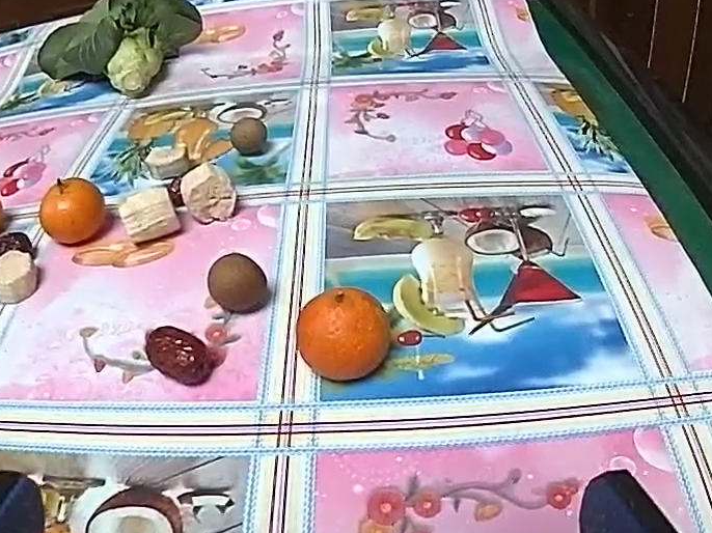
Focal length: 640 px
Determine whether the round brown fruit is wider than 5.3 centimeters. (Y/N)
N.
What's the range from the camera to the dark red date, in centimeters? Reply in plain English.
23.3 centimeters from the camera.
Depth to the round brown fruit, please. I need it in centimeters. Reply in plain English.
Depth: 25.6 centimeters.
